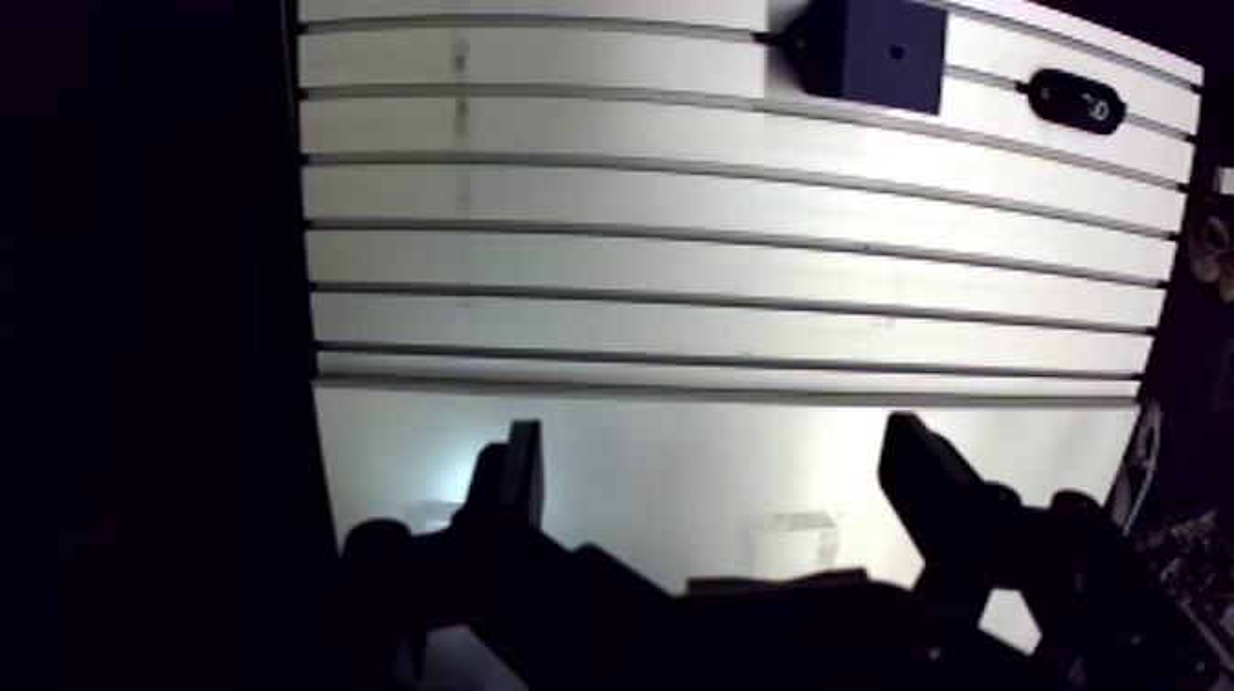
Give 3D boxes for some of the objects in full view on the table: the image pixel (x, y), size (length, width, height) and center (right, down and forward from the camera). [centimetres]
1. black oval device: [1056, 96], [9.2, 4.5, 4.1], [38.2, -20.2, 46.8] cm

